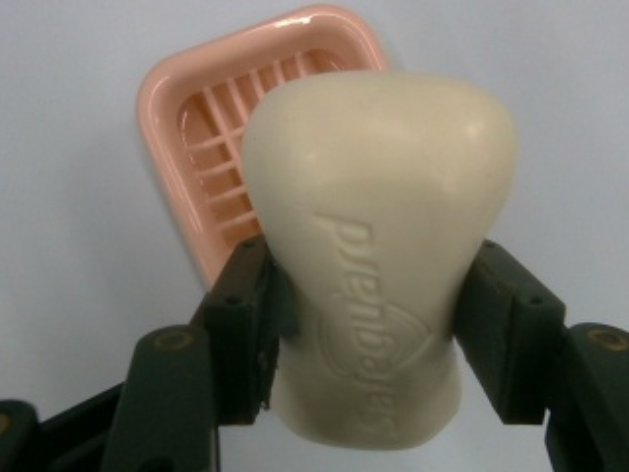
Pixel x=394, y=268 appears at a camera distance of 8.0 cm.
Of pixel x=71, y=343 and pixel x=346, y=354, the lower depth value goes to pixel x=346, y=354.
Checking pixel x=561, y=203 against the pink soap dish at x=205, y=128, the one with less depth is the pink soap dish at x=205, y=128.
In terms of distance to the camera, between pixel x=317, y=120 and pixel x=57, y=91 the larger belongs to pixel x=57, y=91.
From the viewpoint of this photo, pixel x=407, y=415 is 9.2 cm away.
